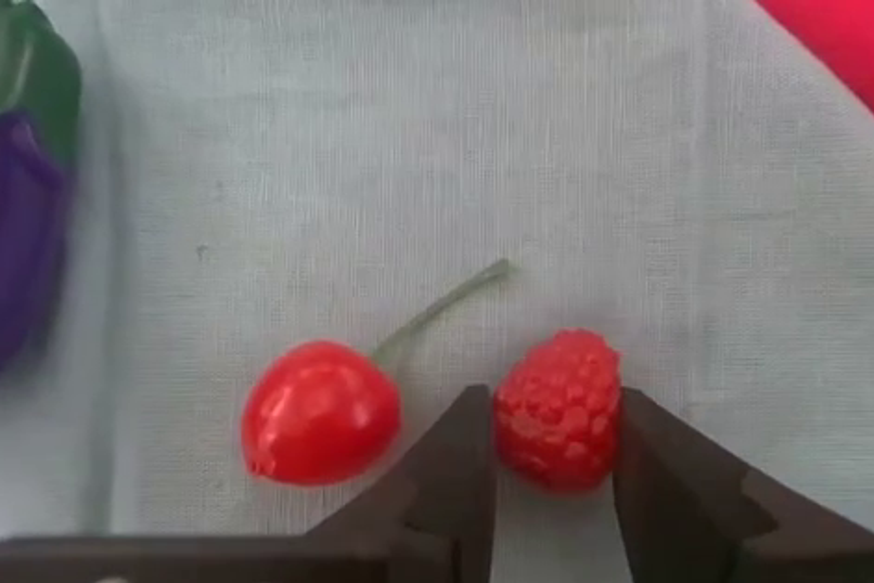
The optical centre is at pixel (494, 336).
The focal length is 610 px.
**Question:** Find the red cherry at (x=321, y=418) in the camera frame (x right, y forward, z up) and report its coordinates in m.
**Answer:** (-0.026, 0.092, -0.013)

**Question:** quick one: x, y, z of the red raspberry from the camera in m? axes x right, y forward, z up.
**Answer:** (0.010, 0.098, -0.011)

